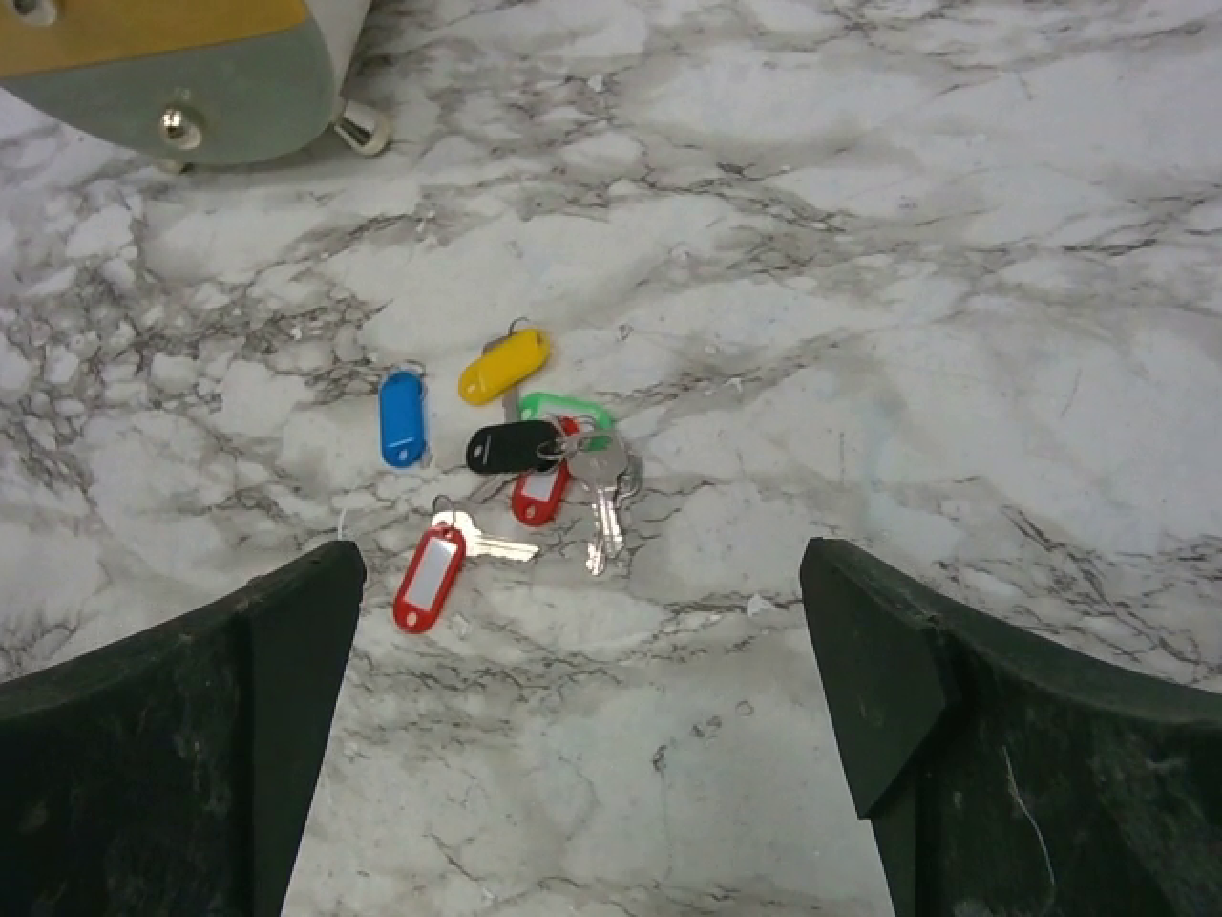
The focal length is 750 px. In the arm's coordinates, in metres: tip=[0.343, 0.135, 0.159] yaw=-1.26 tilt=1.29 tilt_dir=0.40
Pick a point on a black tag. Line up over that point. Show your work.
Black tag: at (506, 447)
Where the gripper would land: (715, 653)
Error right in the picture ≈ -0.082 m
Error up in the picture ≈ 0.090 m
Picture right, in the arm's axes = (cos(yaw), sin(yaw)) = (cos(-1.26), sin(-1.26)) = (0.306, -0.952)
Picture up, in the arm's axes = (-sin(yaw), cos(yaw)) = (0.952, 0.306)
Move = error right × picture right + error up × picture up = -0.082 × (0.306, -0.952) + 0.090 × (0.952, 0.306) = (0.061, 0.106) m
Goal = tip + move = (0.343, 0.135) + (0.061, 0.106) = (0.404, 0.241) m
Length of the move = √(0.061² + 0.106²) = 0.122 m
Lined up before the move (within 0.02 m)? 0.122 ≥ 0.02, so no
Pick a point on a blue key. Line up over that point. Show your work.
Blue key: at (401, 400)
Where the gripper would land: (715, 653)
Error right in the picture ≈ -0.139 m
Error up in the picture ≈ 0.123 m
Picture right, in the arm's axes = (cos(yaw), sin(yaw)) = (cos(-1.26), sin(-1.26)) = (0.306, -0.952)
Picture up, in the arm's axes = (-sin(yaw), cos(yaw)) = (0.952, 0.306)
Move = error right × picture right + error up × picture up = -0.139 × (0.306, -0.952) + 0.123 × (0.952, 0.306) = (0.075, 0.170) m
Goal = tip + move = (0.343, 0.135) + (0.075, 0.170) = (0.418, 0.305) m
Length of the move = √(0.075² + 0.170²) = 0.186 m
Lined up before the move (within 0.02 m)? 0.186 ≥ 0.02, so no
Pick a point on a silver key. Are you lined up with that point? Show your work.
Silver key: at (482, 545)
Where the gripper would land: (715, 653)
Error right in the picture ≈ -0.096 m
Error up in the picture ≈ 0.051 m
Picture right, in the arm's axes = (cos(yaw), sin(yaw)) = (cos(-1.26), sin(-1.26)) = (0.306, -0.952)
Picture up, in the arm's axes = (-sin(yaw), cos(yaw)) = (0.952, 0.306)
Move = error right × picture right + error up × picture up = -0.096 × (0.306, -0.952) + 0.051 × (0.952, 0.306) = (0.019, 0.107) m
Goal = tip + move = (0.343, 0.135) + (0.019, 0.107) = (0.362, 0.242) m
Length of the move = √(0.019² + 0.107²) = 0.109 m
Lined up (within 0.02 m)? 0.109 ≥ 0.02, so no
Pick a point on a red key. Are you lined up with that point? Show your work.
Red key: at (440, 554)
Where the gripper would land: (715, 653)
Error right in the picture ≈ -0.115 m
Error up in the picture ≈ 0.047 m
Picture right, in the arm's axes = (cos(yaw), sin(yaw)) = (cos(-1.26), sin(-1.26)) = (0.306, -0.952)
Picture up, in the arm's axes = (-sin(yaw), cos(yaw)) = (0.952, 0.306)
Move = error right × picture right + error up × picture up = -0.115 × (0.306, -0.952) + 0.047 × (0.952, 0.306) = (0.010, 0.124) m
Goal = tip + move = (0.343, 0.135) + (0.010, 0.124) = (0.353, 0.259) m
Length of the move = √(0.010² + 0.124²) = 0.124 m
Lined up (within 0.02 m)? 0.124 ≥ 0.02, so no
